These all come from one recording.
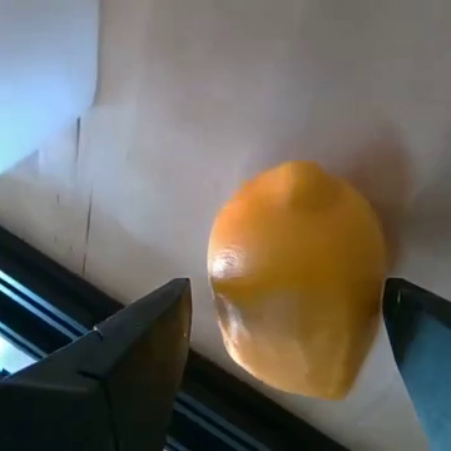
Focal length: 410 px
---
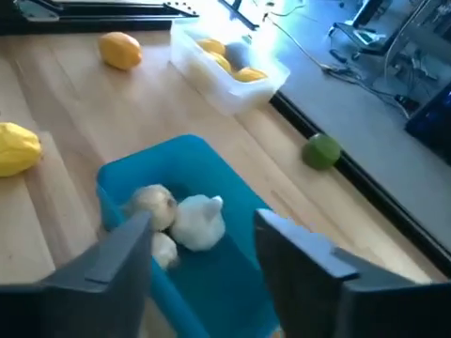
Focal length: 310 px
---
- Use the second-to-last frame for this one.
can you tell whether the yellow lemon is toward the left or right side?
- right
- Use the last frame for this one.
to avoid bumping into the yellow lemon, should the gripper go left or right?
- right
